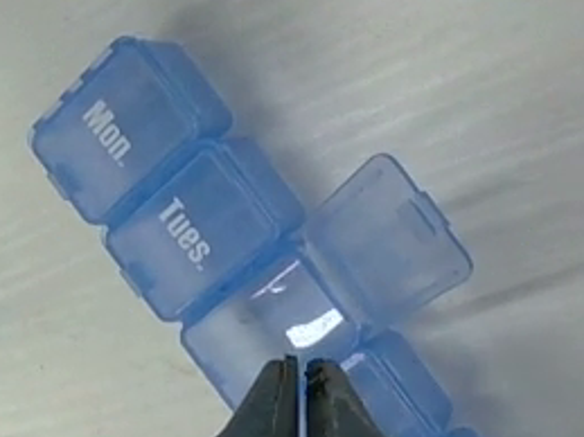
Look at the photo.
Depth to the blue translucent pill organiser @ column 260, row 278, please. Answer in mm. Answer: 192
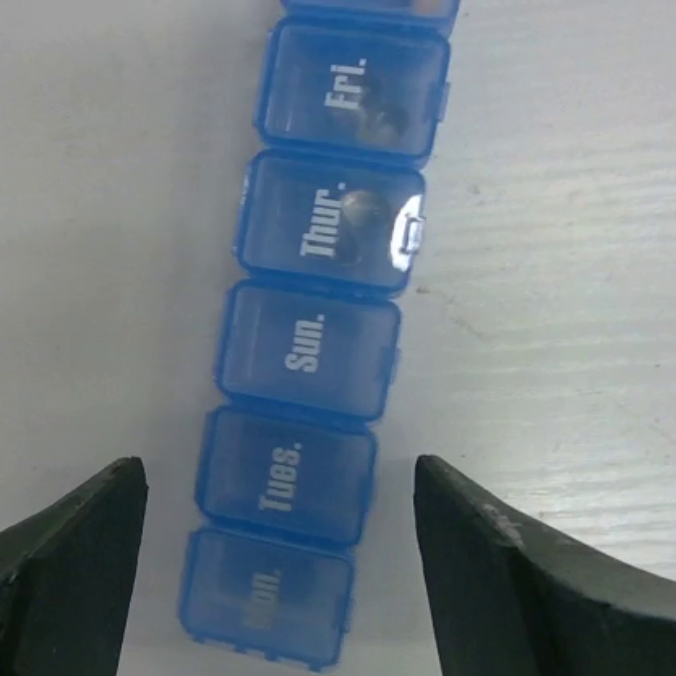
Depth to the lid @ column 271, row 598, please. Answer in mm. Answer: 142
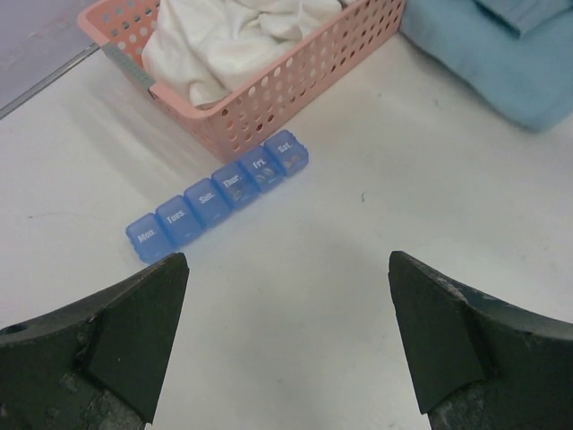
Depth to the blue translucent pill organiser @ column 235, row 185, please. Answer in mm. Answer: 306
